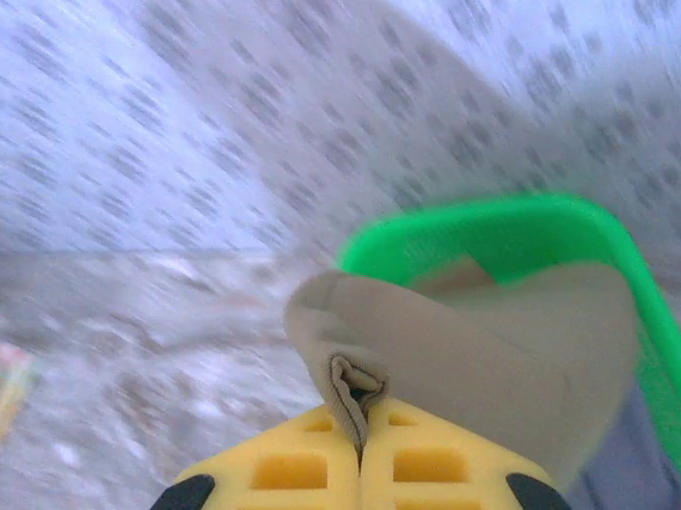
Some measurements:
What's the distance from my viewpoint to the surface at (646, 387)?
roughly 36.5 cm
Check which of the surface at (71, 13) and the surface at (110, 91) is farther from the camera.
the surface at (110, 91)
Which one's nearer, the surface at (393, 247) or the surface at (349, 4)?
the surface at (349, 4)
